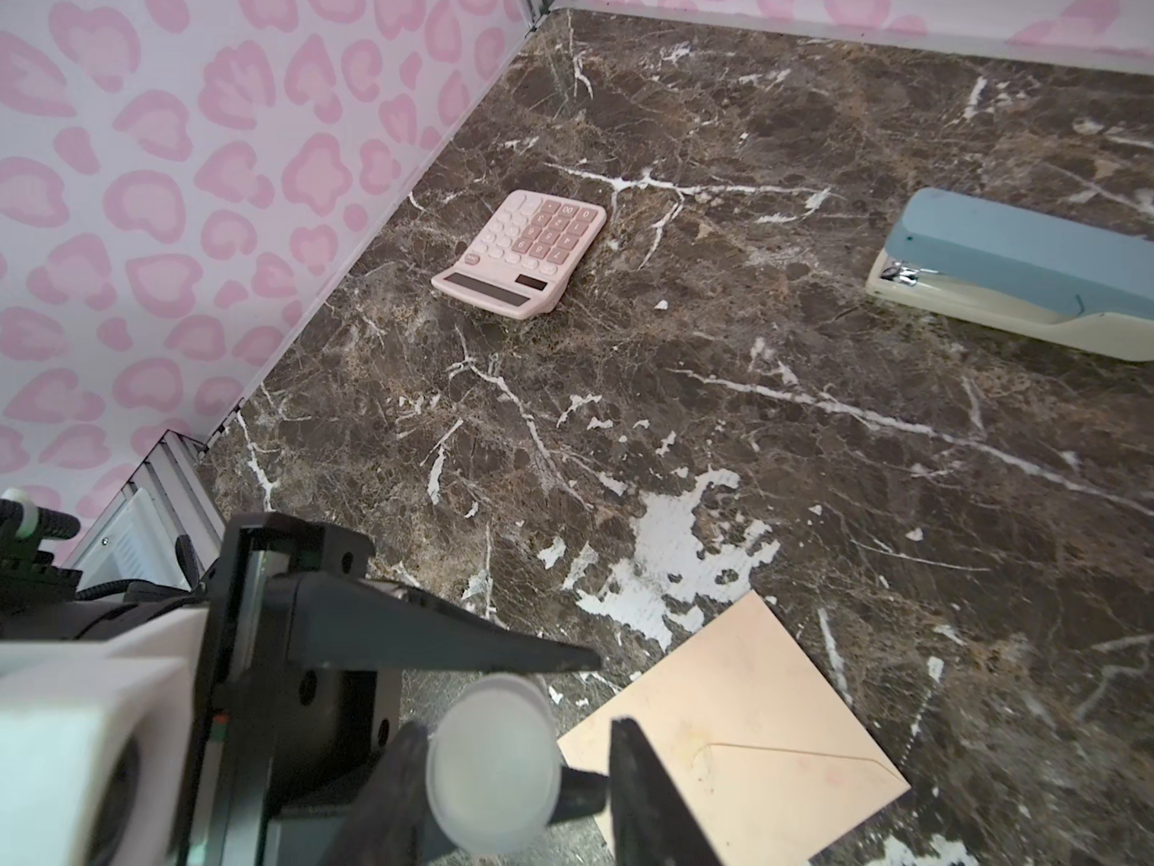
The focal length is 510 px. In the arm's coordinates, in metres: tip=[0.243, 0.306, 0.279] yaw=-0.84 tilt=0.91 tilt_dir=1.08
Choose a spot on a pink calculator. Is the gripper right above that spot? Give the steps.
Pink calculator: pixel (522, 262)
Going straight down, the gripper lands at: (529, 697)
Gap right in the picture ≈ -0.108 m
Gap up in the picture ≈ 0.309 m
Picture right, in the arm's axes = (cos(yaw), sin(yaw)) = (cos(-0.84), sin(-0.84)) = (0.667, -0.745)
Picture up, in the arm's axes = (-sin(yaw), cos(yaw)) = (0.745, 0.667)
Move = gap right * picture right + gap up * picture up = -0.108 * (0.667, -0.745) + 0.309 * (0.745, 0.667) = (0.158, 0.287) m
New position = tip + move = (0.243, 0.306) + (0.158, 0.287) = (0.401, 0.593) m
Distance to move = sqrt(0.158^2 + 0.287^2) = 0.328 m
Lined up (within 0.02 m)? 0.328 >= 0.02, so no
